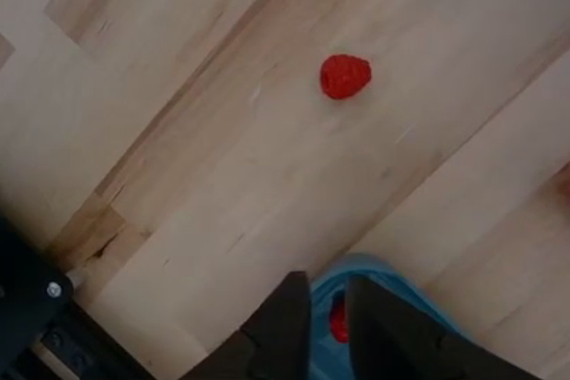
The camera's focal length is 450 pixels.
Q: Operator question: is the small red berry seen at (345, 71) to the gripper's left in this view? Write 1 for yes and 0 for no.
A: 0
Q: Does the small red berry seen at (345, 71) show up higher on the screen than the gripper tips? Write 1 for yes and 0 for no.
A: 1
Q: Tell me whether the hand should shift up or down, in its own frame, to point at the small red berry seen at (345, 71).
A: up
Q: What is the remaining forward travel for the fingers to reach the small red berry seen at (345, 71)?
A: 149 mm
